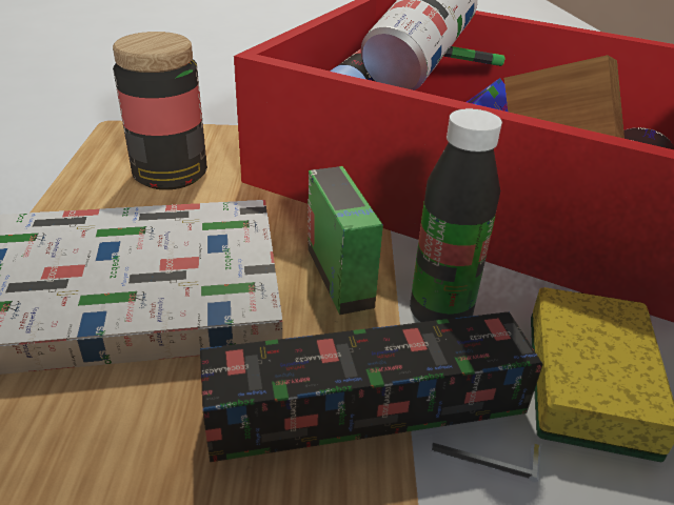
(1) Depth reading at the spot at column 663, row 436? Report lengths in centimetres.
Solution: 33.3
(2) Depth reading at the can located at column 414, row 39? Report lengths in centimetres.
Solution: 52.2
(3) Depth reading at the sponge located at column 600, row 376? Report lengths in centimetres.
Solution: 35.8
(4) Depth reading at the spot at column 7, row 312? Report lengths in centimetres.
Solution: 38.9
(5) Depth reading at the hex key located at column 494, row 463? Report lengths in centimetres.
Solution: 33.6
(6) Depth reading at the spot at column 631, row 354? Report lengths in centimetres.
Solution: 37.3
(7) Distance between the spot at column 647, row 419 and the box located at column 343, row 239 please
Report lengths in centimetres.
Solution: 20.1
(8) Give me the range from the camera to the box located at column 343, row 239. Report lengths in centimetres.
Solution: 39.6
